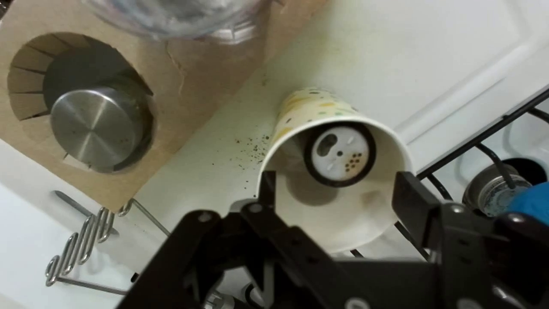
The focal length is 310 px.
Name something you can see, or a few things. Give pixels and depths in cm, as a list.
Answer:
- black container (340, 163): 16.3 cm

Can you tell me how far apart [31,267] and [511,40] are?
44.7 cm

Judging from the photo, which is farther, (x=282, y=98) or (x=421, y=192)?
(x=282, y=98)

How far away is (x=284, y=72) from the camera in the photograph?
24.9cm

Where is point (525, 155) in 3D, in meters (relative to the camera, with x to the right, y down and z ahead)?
(0.283, -0.001, 0.358)

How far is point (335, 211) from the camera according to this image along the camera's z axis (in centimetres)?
21.5

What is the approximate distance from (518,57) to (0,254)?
1.513 feet

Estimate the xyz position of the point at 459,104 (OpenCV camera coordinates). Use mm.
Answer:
(155, -43, 267)

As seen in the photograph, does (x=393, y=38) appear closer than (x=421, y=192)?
No

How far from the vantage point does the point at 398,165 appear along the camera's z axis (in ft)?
0.56

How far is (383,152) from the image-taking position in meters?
0.18

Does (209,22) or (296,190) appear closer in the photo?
(209,22)

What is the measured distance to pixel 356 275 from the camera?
0.286ft

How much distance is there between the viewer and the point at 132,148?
0.18 metres

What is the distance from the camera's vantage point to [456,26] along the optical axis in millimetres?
238

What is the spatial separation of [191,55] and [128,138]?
0.190 ft

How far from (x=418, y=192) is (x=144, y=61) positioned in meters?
0.15

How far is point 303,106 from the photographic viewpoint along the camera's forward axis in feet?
0.62
